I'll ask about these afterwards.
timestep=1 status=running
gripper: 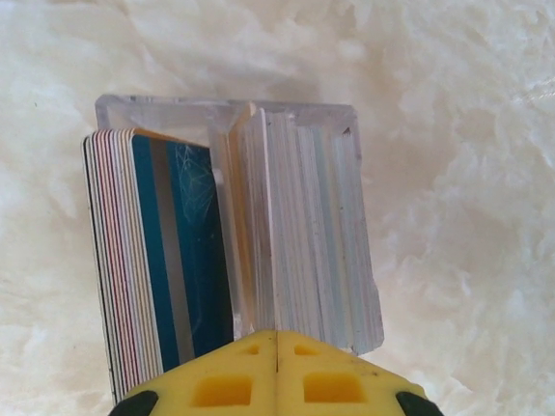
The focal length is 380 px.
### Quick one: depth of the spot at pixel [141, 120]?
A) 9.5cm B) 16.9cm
B

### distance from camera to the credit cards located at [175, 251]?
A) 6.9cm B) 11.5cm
B

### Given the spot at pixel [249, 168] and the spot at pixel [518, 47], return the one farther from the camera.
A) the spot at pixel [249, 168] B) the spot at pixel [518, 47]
B

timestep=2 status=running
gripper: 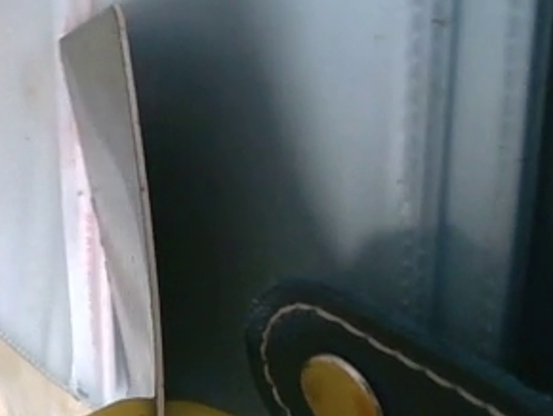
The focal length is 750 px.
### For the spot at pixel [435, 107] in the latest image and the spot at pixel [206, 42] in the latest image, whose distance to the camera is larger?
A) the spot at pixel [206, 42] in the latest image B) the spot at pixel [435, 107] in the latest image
A

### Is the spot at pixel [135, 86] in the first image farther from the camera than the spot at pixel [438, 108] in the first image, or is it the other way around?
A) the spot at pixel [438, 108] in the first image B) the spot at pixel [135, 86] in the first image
A

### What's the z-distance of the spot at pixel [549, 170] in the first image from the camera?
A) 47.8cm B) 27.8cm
B

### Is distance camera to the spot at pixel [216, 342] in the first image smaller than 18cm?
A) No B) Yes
B

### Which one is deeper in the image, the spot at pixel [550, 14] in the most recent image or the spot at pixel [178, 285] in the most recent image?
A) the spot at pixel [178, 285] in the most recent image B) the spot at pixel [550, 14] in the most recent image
A

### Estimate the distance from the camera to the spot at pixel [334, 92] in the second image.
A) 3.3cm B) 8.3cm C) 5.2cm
B

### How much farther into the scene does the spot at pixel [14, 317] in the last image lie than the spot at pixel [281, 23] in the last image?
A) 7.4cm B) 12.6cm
A

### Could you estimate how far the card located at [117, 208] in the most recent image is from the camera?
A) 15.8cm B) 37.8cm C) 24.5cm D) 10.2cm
D

